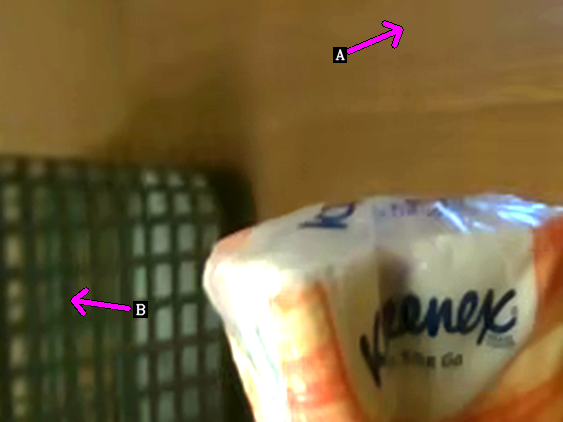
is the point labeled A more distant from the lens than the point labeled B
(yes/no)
no
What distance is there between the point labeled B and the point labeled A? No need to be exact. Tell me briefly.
distance from the point labeled B to the point labeled A is roughly 12 in
